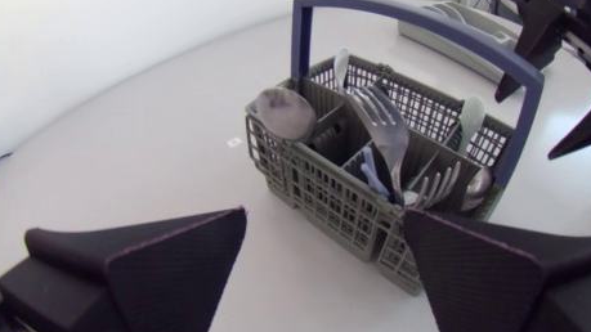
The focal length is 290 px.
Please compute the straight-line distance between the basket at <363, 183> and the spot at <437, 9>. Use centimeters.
67.0 centimeters
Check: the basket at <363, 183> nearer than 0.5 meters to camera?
yes
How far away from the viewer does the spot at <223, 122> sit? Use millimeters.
442 millimeters
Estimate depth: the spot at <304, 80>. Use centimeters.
29.0 centimeters
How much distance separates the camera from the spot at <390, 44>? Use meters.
0.589 meters
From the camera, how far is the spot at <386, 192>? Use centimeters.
20.6 centimeters
